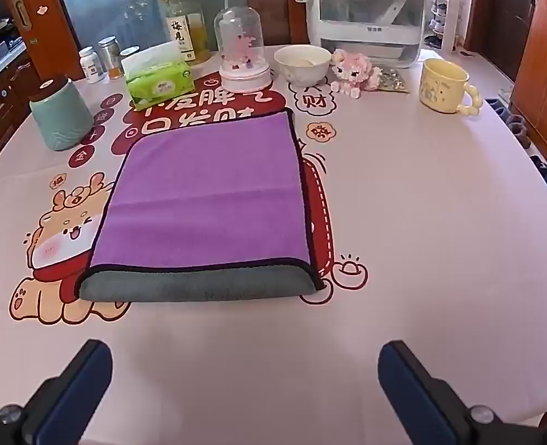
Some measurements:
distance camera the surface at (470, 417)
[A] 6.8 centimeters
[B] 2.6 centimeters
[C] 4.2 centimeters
[A] 6.8 centimeters
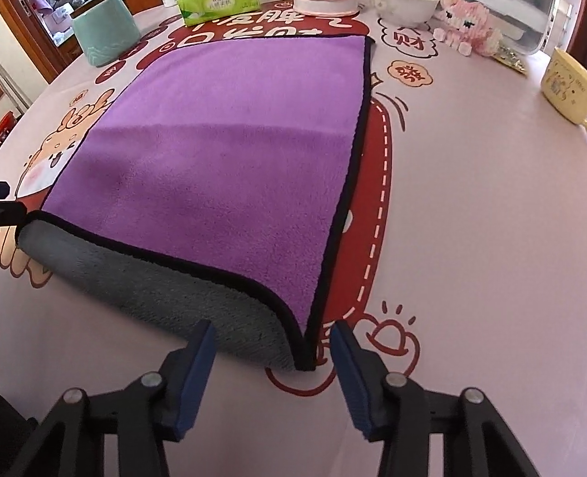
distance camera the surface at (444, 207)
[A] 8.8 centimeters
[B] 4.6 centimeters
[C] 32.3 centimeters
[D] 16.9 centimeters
[D] 16.9 centimeters
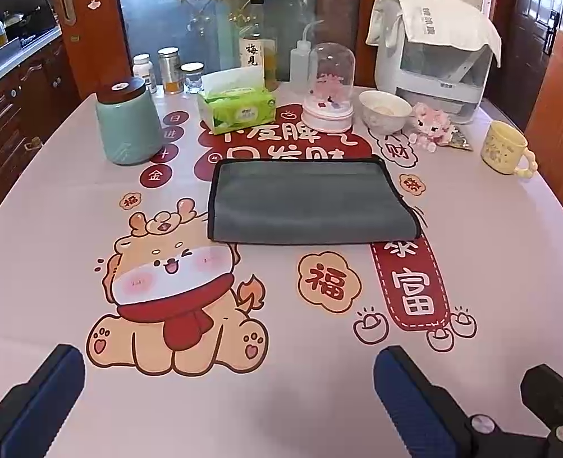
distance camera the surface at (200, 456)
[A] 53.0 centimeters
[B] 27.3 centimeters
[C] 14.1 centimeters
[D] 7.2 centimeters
[B] 27.3 centimeters
